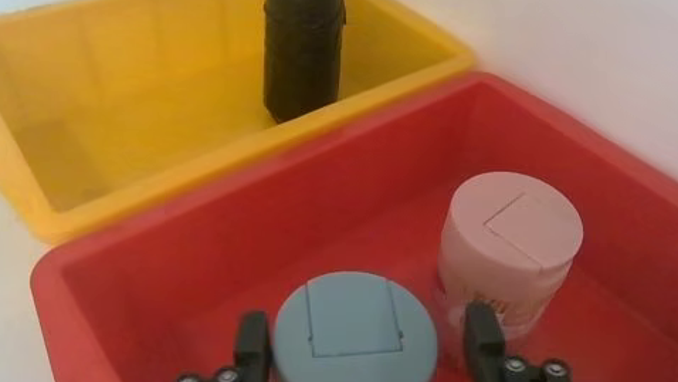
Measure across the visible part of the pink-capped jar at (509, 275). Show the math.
Actual span ~ 4.3 cm
Edges: (440, 255), (557, 289)
Apparent span = sqrt((557 - 440)**2 + (289 - 255)**2) = 122 px
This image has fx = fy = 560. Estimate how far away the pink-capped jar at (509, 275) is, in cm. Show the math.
Depth = focal length * actual span / apparent span = 560 * 4.3 / 122 = 19.7 cm
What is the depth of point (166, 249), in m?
0.217
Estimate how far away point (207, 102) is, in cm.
36.7
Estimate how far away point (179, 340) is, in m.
0.244
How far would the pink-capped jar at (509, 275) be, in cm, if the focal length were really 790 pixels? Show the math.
Depth = focal length * actual span / apparent span = 790 * 4.3 / 122 = 27.8 cm
